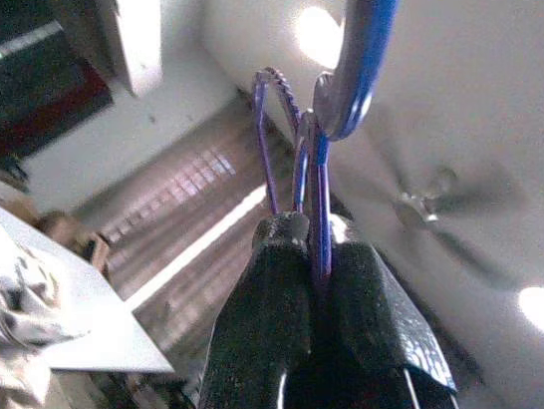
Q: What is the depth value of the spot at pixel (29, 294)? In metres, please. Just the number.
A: 0.673
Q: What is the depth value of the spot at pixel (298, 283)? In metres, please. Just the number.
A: 0.068
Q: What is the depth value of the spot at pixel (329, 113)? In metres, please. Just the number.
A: 0.064
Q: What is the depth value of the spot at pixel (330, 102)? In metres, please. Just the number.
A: 0.063
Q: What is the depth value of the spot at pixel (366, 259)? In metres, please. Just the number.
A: 0.070
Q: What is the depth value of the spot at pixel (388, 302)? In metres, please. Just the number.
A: 0.063
